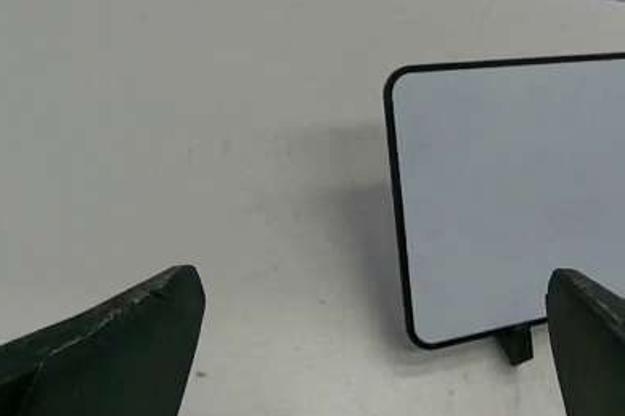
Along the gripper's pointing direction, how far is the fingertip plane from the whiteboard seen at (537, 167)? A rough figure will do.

10 inches.

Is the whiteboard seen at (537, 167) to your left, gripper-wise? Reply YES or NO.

NO.

